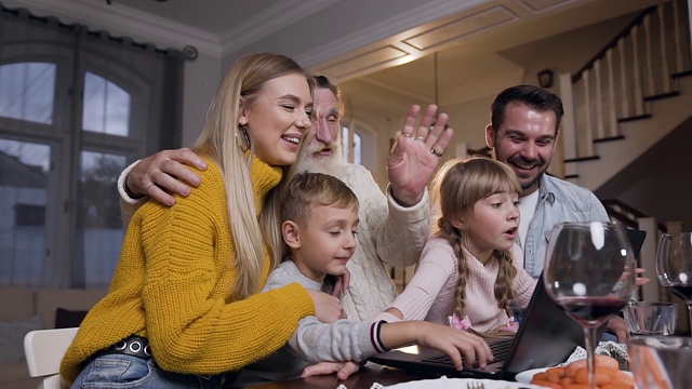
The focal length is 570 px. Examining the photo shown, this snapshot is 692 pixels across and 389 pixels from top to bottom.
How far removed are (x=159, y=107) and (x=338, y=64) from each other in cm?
179

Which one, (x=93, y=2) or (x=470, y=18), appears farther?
(x=93, y=2)

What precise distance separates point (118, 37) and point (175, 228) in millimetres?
4450

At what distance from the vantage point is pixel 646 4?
5418 millimetres

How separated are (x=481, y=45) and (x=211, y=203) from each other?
567 cm

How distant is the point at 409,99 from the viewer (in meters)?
7.91

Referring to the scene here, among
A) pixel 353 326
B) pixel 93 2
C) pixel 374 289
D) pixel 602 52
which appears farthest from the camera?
pixel 602 52

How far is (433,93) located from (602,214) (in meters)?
6.07

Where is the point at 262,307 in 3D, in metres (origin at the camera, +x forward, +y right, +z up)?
(1.03, -0.15, -0.21)

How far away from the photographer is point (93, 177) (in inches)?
185

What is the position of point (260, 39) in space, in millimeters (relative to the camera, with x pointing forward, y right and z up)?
(5168, -785, 1417)

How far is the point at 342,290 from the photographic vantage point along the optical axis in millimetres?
1536

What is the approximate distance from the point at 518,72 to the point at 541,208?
557cm

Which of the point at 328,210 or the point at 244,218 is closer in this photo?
the point at 244,218

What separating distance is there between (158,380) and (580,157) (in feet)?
17.2

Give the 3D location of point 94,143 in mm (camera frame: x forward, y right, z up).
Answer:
(4758, -2114, 432)

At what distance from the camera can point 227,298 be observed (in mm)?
1174

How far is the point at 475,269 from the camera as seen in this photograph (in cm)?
157

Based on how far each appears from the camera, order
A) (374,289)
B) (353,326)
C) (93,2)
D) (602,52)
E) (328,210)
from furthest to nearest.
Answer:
(602,52) > (93,2) > (374,289) > (328,210) > (353,326)

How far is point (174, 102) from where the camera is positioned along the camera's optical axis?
5.20m

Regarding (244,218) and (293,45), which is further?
(293,45)

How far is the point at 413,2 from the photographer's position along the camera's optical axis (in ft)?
12.6

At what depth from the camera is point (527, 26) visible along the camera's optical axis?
18.6ft
